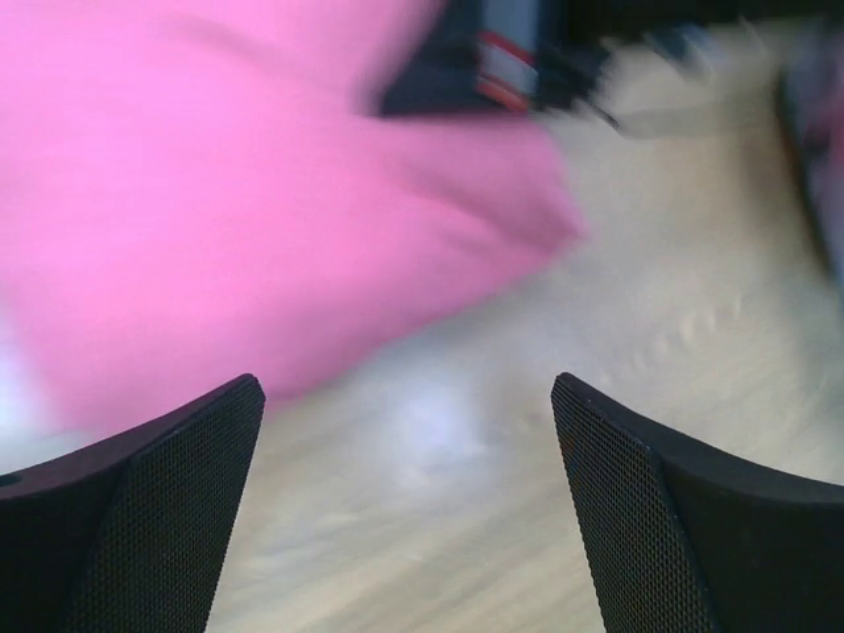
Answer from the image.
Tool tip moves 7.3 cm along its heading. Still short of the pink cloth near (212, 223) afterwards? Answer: yes
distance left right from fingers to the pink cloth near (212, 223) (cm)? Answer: 9.8 cm left
